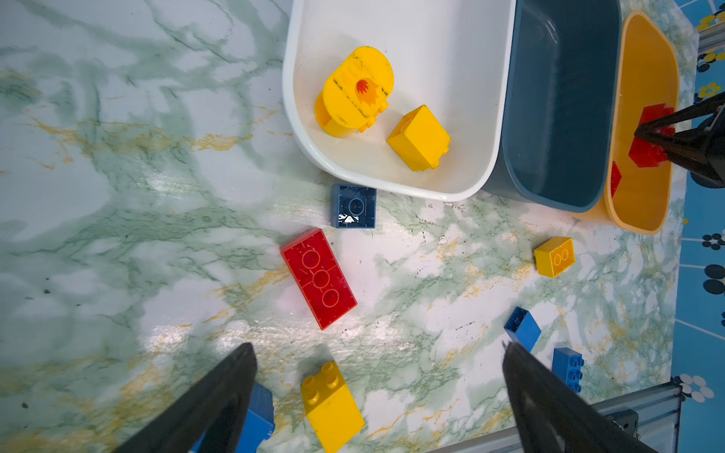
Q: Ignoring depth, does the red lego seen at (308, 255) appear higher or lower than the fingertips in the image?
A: The red lego seen at (308, 255) is higher in the image.
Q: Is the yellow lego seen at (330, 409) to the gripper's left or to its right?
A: Going by the photo, left.
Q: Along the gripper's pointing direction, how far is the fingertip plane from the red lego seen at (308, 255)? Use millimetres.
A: 94 millimetres in the pointing direction.
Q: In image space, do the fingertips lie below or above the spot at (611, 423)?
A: The fingertips appear above the spot at (611, 423) in the frame.
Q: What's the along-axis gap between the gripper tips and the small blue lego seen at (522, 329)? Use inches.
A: Approximately 5.7 inches.
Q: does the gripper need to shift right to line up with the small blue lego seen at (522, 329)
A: yes
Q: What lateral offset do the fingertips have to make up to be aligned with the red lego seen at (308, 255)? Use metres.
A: Approximately 0.049 metres to the left.
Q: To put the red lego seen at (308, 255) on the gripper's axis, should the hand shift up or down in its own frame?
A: For pointing at the red lego seen at (308, 255), the required vertical shift in gripper coordinates is down.
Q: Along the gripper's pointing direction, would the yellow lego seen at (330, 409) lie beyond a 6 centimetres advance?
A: no
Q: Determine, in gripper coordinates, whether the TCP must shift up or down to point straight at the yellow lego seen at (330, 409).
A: To aim directly at the yellow lego seen at (330, 409), the end effector must shift, in its own frame, down.
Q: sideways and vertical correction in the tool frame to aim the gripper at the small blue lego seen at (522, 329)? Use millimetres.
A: It's 171 millimetres to the right and 161 millimetres down in the gripper's frame.
